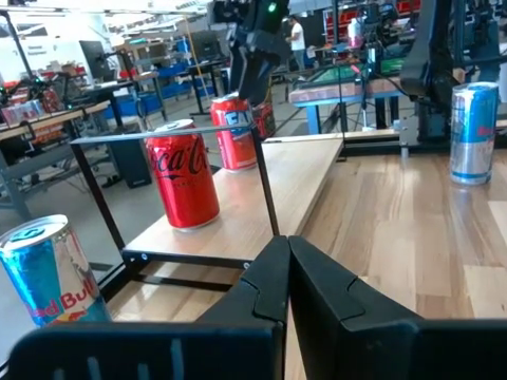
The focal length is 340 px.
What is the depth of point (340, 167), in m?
0.646
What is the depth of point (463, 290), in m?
0.307
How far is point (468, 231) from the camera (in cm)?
38.9
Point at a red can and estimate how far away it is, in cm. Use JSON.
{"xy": [176, 152], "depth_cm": 37.2}
